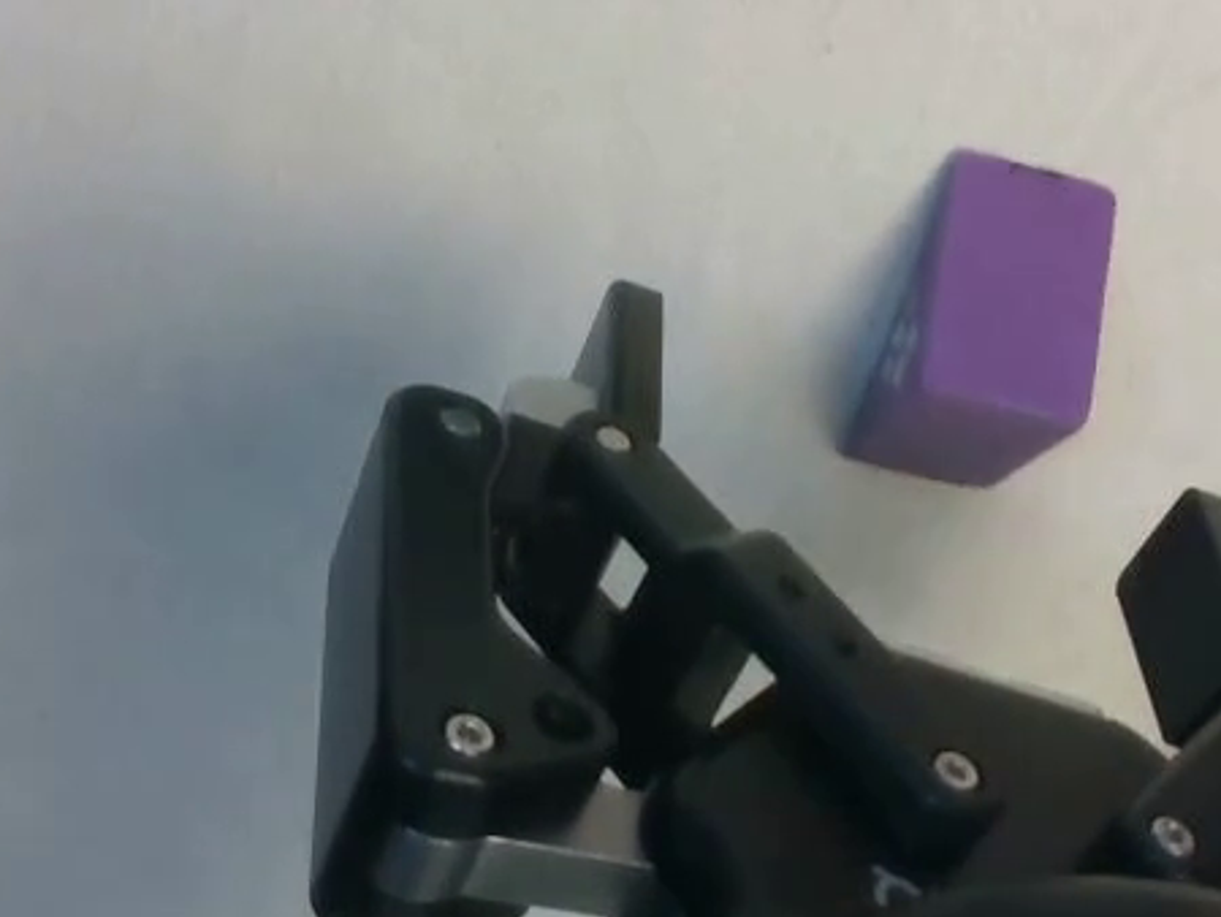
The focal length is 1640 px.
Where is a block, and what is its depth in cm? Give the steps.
Position in the image: (989, 348)
Edge pixels: (944, 481), (1059, 173)
Span in pixels = sqrt((1059 - 944)^2 + (481 - 173)^2) = 329 px
Real span ≈ 5.7 cm
Depth = focal length * real span / span in pixels = 1640 * 5.7 / 329 = 28.4 cm
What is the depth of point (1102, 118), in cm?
27.1
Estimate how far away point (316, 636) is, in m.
0.330
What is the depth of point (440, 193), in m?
0.279
